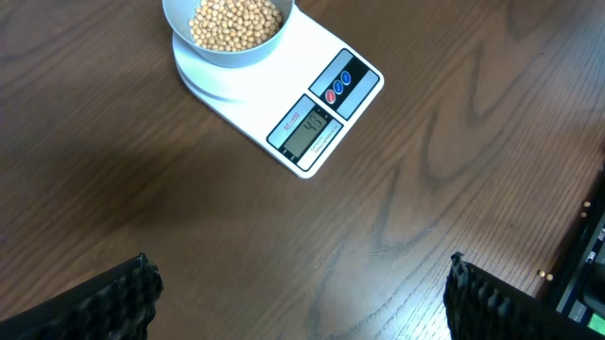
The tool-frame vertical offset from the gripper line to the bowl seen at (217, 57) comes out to 41 mm up.
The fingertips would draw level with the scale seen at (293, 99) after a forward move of 259 mm.
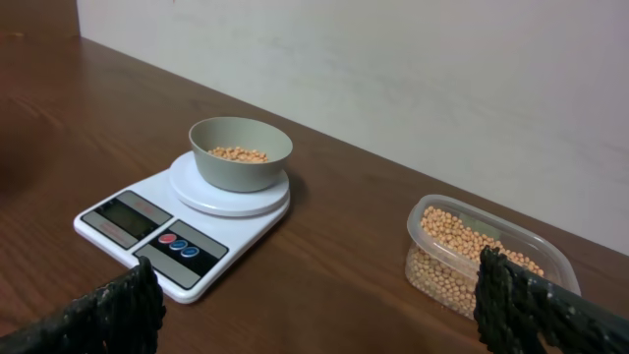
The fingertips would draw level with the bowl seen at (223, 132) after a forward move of 330 mm.
